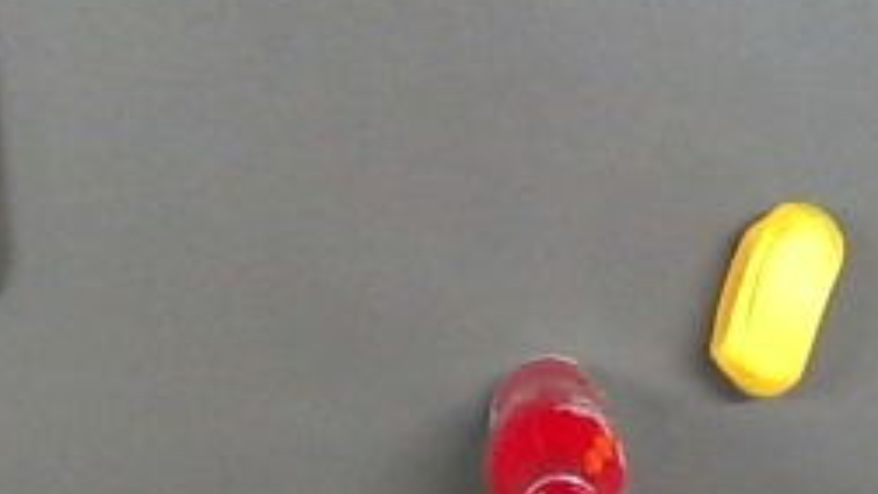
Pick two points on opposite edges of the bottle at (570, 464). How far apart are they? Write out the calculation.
Real span ~ 5.1 cm
Edge pixels: (487, 464), (624, 464)
Span in pixels = 624 - 487 = 137 px
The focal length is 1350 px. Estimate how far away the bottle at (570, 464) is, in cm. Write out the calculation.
Depth = focal length * real span / span in pixels = 1350 * 5.1 / 137 = 50.3 cm
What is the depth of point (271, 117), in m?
0.59
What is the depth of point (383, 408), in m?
0.61
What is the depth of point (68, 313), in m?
0.61
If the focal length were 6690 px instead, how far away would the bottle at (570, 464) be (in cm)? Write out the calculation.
Depth = focal length * real span / span in pixels = 6690 * 5.1 / 137 = 249.0 cm
